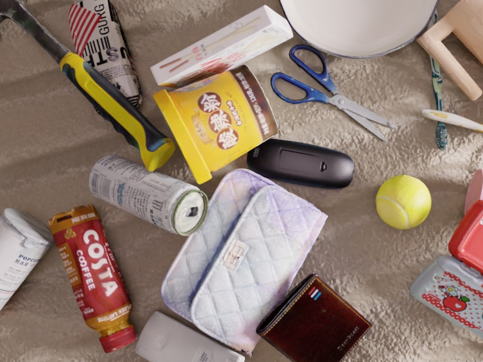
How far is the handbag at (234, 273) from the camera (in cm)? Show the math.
Edges: (284, 188), (201, 331)
Physical span ≈ 19.8 cm
Apparent span = √((284 - 201)² + (331 - 188)²) = 165 px
Focal length ≈ 590 px
Depth = focal length × physical span / apparent span = 590 × 19.8 / 165 = 70.8 cm
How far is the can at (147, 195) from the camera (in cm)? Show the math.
Edges: (89, 173), (204, 218)
Physical span ≈ 14.5 cm
Apparent span = √((204 - 89)² + (218 - 173)²) = 123 px
Depth = focal length × physical span / apparent span = 590 × 14.5 / 123 = 69.6 cm
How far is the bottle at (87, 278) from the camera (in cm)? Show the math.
Edges: (70, 210), (122, 348)
Physical span ≈ 17.8 cm
Apparent span = √((122 - 70)² + (348 - 210)²) = 147 px
Depth = focal length × physical span / apparent span = 590 × 17.8 / 147 = 71.4 cm
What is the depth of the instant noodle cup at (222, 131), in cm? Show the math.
Edges: (160, 90), (207, 181)
Physical span ≈ 12.2 cm
Apparent span = √((207 - 160)² + (181 - 90)²) = 102 px
Depth = focal length × physical span / apparent span = 590 × 12.2 / 102 = 70.6 cm
